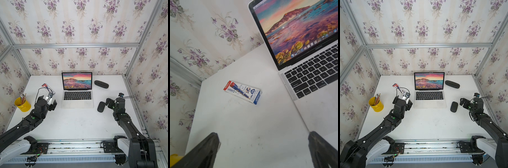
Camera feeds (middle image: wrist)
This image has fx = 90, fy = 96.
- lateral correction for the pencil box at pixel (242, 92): left
